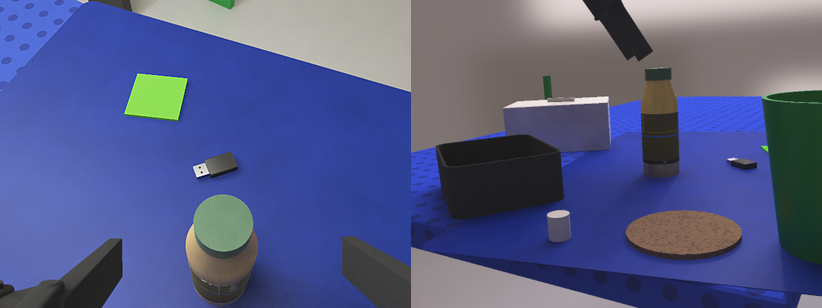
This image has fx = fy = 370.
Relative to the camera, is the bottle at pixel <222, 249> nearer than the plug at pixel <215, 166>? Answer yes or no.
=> Yes
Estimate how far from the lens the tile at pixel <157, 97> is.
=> 37.8 centimeters
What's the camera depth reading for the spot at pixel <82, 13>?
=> 45.4 centimeters
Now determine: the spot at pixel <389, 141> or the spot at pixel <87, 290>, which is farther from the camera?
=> The spot at pixel <389, 141>
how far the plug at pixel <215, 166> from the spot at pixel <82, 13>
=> 27.4 centimeters
